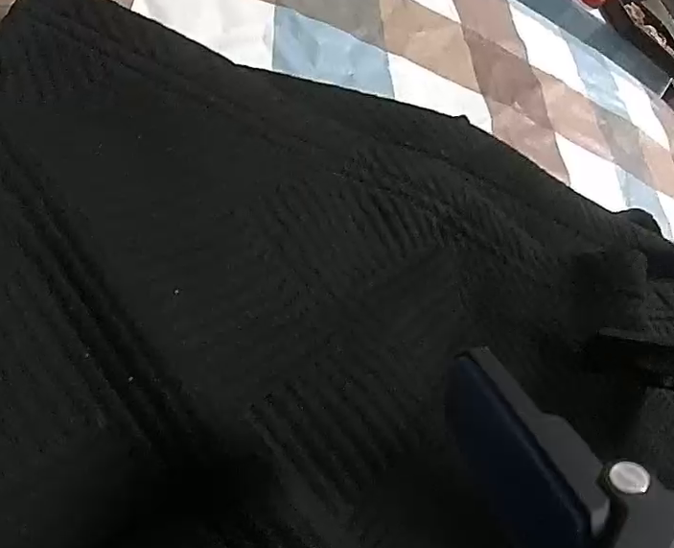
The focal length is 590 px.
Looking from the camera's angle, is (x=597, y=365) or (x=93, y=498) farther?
(x=597, y=365)

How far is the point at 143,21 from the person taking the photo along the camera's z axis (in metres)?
0.21

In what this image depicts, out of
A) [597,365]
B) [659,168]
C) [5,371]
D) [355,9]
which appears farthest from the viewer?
[659,168]

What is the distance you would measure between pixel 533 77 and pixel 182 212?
342mm

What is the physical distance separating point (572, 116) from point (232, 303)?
0.35 m

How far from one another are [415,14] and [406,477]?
0.31 meters

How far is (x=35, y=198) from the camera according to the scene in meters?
0.16

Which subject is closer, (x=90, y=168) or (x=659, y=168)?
(x=90, y=168)

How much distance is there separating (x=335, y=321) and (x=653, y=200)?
37.2 centimetres

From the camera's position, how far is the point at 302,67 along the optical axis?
293 mm

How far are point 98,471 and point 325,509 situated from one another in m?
0.07

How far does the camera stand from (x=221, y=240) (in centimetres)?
19.4

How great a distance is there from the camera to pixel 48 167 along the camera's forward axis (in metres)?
0.17

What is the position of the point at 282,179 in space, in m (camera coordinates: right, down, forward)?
(-0.020, -0.035, 0.219)

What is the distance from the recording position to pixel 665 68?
3.615ft

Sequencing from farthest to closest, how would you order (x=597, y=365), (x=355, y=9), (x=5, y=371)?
(x=355, y=9), (x=597, y=365), (x=5, y=371)

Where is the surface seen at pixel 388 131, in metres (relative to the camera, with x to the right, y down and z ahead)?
(0.025, -0.063, 0.266)

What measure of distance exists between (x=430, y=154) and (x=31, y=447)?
0.21 metres

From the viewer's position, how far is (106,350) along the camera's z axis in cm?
15.7

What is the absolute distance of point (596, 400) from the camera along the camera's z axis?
0.806ft

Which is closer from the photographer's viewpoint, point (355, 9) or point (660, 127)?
point (355, 9)

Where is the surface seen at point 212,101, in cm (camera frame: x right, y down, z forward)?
(-4.6, -6.5, 21.4)

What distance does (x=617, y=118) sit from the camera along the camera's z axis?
1.593ft
